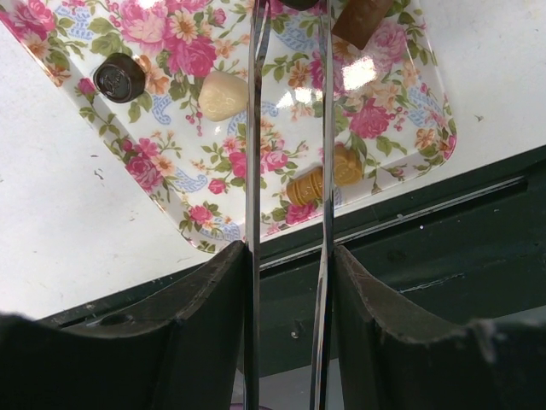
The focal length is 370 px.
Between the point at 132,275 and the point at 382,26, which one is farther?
the point at 132,275

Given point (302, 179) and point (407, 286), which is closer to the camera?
point (302, 179)

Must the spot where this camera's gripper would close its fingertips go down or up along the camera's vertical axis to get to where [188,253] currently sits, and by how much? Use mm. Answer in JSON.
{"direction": "down", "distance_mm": 24}

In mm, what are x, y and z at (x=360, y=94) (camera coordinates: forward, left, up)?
(235, -57, 71)

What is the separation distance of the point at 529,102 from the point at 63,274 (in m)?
0.41

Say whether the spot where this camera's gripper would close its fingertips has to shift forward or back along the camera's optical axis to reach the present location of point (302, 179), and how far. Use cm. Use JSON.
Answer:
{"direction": "forward", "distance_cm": 11.4}

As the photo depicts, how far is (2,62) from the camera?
0.25 m

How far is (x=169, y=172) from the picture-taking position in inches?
11.15

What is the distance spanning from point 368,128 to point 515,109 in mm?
98

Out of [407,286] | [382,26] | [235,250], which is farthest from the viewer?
[407,286]

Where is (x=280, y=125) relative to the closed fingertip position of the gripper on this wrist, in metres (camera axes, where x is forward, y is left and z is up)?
(0.104, 0.001, 0.072)

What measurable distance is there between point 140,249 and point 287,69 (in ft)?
0.67

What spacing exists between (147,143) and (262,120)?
8.6 cm

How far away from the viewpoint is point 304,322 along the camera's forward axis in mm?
361

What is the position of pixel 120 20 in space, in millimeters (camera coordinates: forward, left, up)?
(227, 90, 110)

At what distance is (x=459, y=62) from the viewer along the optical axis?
22.0cm

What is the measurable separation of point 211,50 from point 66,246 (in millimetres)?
225

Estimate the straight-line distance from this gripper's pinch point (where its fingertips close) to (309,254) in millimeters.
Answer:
184

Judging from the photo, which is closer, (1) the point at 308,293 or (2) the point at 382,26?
(2) the point at 382,26

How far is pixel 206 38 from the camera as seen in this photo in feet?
0.74

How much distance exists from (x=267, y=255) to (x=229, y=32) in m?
0.18

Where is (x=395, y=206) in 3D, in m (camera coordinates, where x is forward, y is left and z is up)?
(0.290, -0.099, -0.001)

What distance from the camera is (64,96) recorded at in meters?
0.24

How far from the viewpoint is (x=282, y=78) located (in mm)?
235

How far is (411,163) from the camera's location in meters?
0.25

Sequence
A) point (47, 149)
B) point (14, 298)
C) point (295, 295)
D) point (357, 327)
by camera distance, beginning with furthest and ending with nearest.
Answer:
1. point (14, 298)
2. point (295, 295)
3. point (47, 149)
4. point (357, 327)

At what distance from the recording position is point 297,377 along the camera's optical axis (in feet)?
1.35
